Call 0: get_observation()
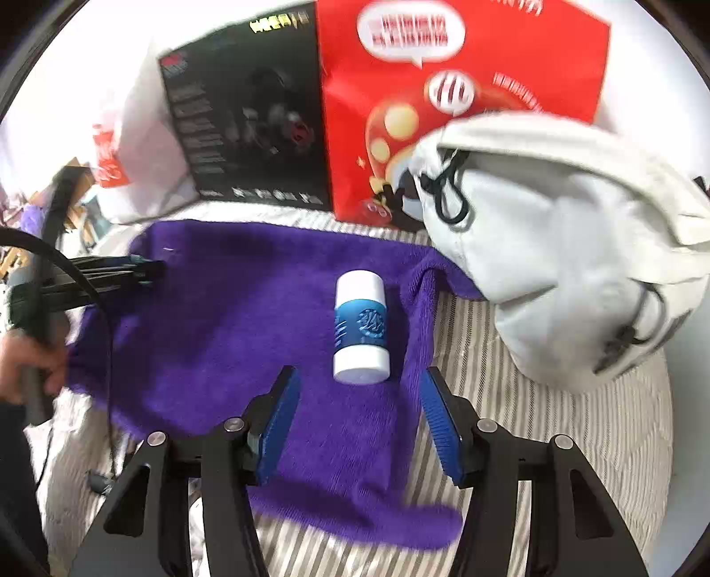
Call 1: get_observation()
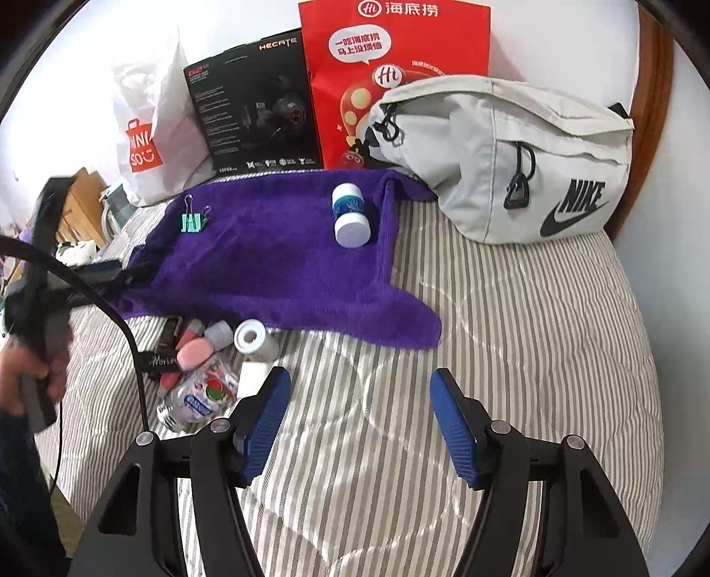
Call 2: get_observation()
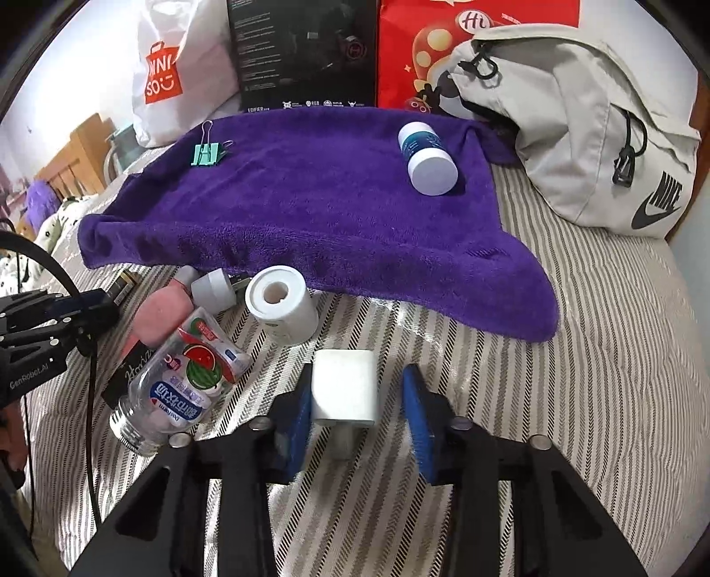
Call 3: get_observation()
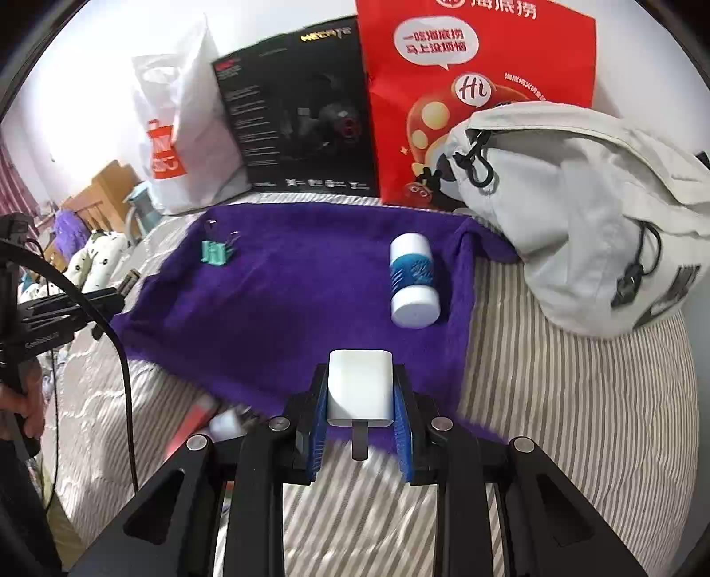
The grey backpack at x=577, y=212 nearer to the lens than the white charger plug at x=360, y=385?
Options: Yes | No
No
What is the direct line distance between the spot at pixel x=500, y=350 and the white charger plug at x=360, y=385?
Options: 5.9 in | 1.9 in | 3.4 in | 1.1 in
5.9 in
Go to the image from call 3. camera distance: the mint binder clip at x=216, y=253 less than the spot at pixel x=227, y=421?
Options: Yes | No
No
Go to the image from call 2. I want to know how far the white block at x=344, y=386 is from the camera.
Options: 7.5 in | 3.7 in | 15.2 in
3.7 in
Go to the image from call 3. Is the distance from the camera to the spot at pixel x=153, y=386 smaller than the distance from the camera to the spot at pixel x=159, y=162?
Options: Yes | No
Yes
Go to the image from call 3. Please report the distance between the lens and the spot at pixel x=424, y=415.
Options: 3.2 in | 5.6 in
3.2 in
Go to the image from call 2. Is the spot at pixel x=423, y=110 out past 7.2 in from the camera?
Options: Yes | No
Yes
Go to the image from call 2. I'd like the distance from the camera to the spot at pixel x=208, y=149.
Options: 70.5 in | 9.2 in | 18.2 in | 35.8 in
9.2 in
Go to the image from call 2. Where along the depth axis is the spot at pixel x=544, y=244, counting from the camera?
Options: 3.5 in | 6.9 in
6.9 in
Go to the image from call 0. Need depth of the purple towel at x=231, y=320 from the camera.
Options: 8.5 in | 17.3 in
8.5 in
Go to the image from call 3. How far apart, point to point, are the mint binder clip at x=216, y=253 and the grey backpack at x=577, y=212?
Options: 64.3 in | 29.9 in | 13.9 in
13.9 in
